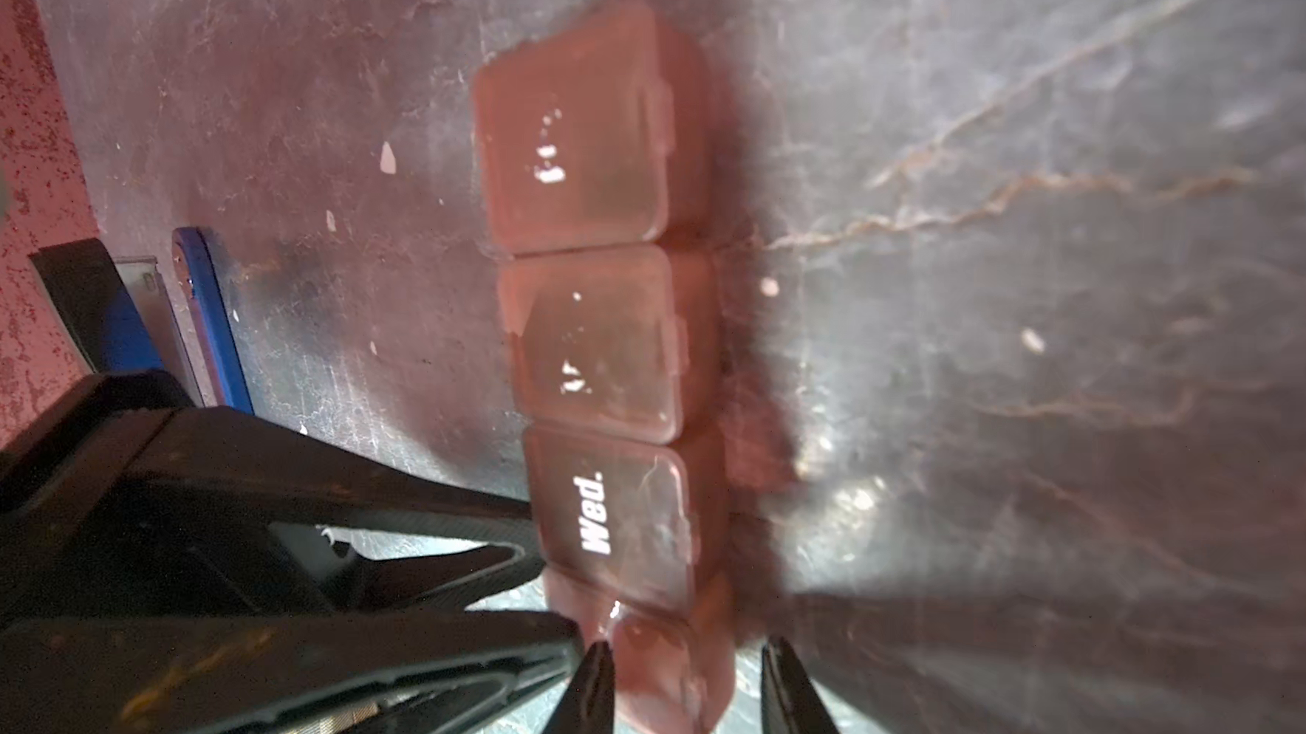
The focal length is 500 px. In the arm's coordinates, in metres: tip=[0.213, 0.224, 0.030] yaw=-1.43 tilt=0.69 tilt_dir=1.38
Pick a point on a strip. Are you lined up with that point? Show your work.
Strip: at (614, 338)
Going straight down, the gripper lands at: (676, 672)
Gap right in the picture ~ -0.008 m
Gap up in the picture ~ 0.060 m
Picture right, in the arm's axes = (cos(yaw), sin(yaw)) = (cos(-1.43), sin(-1.43)) = (0.140, -0.990)
Picture up, in the arm's axes = (-sin(yaw), cos(yaw)) = (0.990, 0.140)
Move = gap right * picture right + gap up * picture up = -0.008 * (0.140, -0.990) + 0.060 * (0.990, 0.140) = (0.058, 0.016) m
Goal = tip + move = (0.213, 0.224) + (0.058, 0.016) = (0.271, 0.240) m
Length of the move = sqrt(0.058**2 + 0.016**2) = 0.060 m
Lined up (within 0.02 m)? 0.060 >= 0.02, so no
